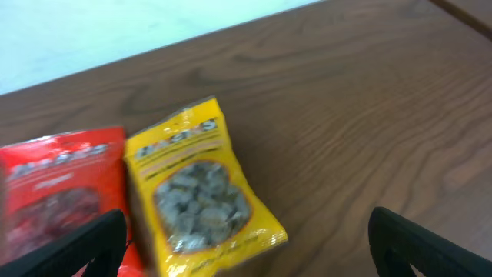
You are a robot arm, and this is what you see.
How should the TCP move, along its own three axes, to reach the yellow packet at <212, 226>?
Left 1.1 inches, then down 3.6 inches, then forward 3.7 inches
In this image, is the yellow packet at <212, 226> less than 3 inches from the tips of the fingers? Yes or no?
No
